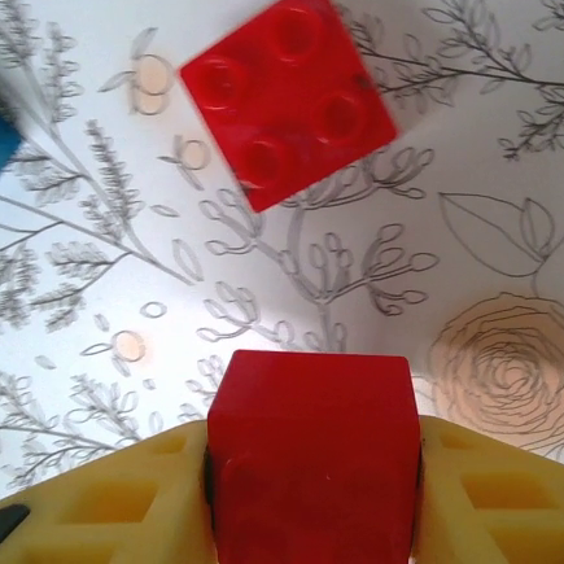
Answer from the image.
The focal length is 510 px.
Set the gripper width for the red square brick seen at column 288, row 91: how wide is it? Answer in a sentence.
Width-wise, the red square brick seen at column 288, row 91 comes in at 3.0 cm.
Tell me the distance between the red square brick seen at column 288, row 91 and the small red lego brick seen at column 314, row 428. Answer in a sentence.
Measured point to point, the red square brick seen at column 288, row 91 and the small red lego brick seen at column 314, row 428 are 5.7 cm apart.
